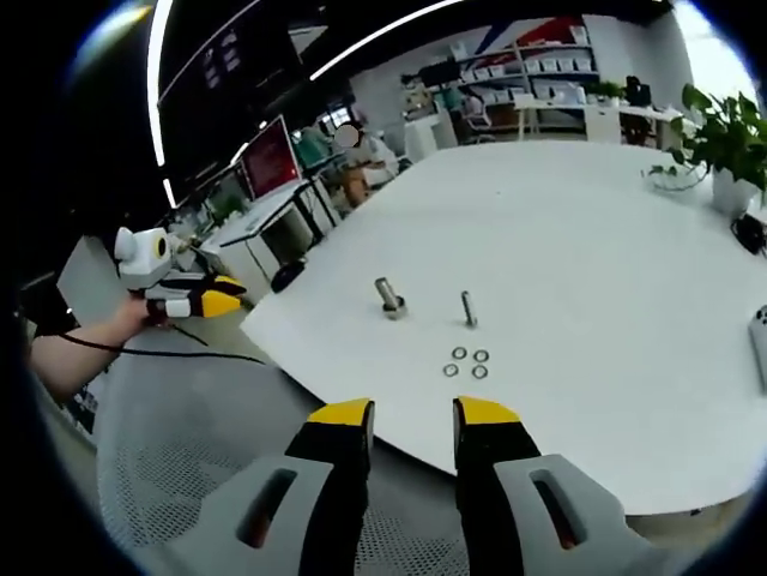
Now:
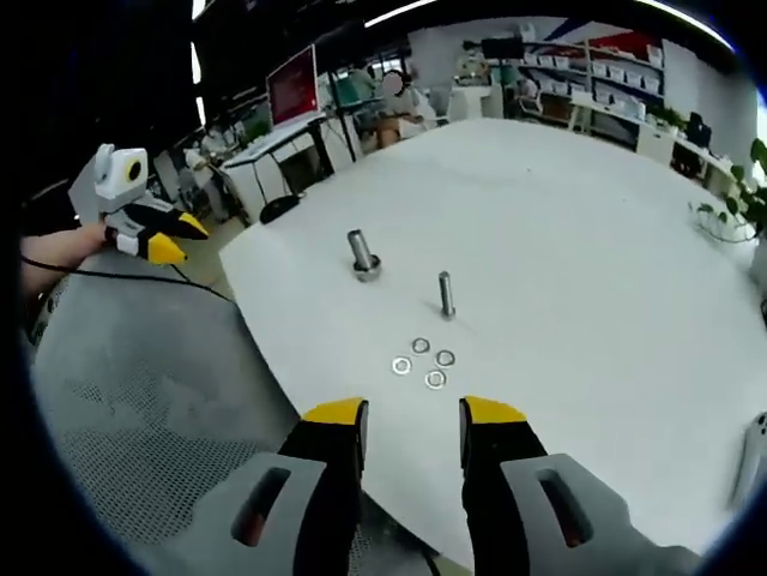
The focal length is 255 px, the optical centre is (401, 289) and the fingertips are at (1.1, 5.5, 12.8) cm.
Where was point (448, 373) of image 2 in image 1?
[487, 367]
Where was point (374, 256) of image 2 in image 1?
[398, 296]
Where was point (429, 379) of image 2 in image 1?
[474, 375]
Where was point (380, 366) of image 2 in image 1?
[432, 375]
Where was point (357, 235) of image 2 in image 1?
[383, 282]
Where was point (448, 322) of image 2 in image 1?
[474, 330]
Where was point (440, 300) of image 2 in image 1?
[464, 315]
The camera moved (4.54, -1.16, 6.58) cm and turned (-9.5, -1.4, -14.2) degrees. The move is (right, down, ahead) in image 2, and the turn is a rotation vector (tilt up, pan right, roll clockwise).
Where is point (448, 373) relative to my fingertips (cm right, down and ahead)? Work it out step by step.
Same point in image 1: (487, 367)
Lens distortion: too large to triangulate
Estimated depth: about 22.1 cm
Right of the camera: about 4.3 cm
Down from the camera: about 7.7 cm
Offset = (right, down, depth) - fingertips = (4.3, 7.7, 22.1) - (1.1, 5.5, 12.8) = (3.2, 2.2, 9.3) cm
Is that point where the fingertips would close? no
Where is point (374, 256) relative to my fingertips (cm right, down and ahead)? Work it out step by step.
Same point in image 1: (398, 296)
Lens distortion: small
Without the rotation = (398, 296) rotated by (9.5, 1.4, 14.2) degrees = (408, 254)
Parallax in x = 408 - 374 = 34 px
Pixels from centre = 408 - 401 = 7 px
Depth = (focal length * move right - pixels from centre * move ahead) / parallax = (255 * 4.54 - 7 * 6.58) / 34 = (1157.7 - 46.06) / 34 = 1111.64 / 34 = 32.7 cm
Right of the camera = (x - centre x) * depth / focal length = (374 - 401) * 32.7 / 255 = -3.5 cm
Down from the camera = (y - centre y) * depth / focal length = (256 - 289) * 32.7 / 255 = -4.2 cm
Offset = (right, down, depth) - fingertips = (-3.5, -4.2, 32.7) - (1.1, 5.5, 12.8) = (-4.6, -9.7, 19.9) cm
Is that point where the fingertips would close? no
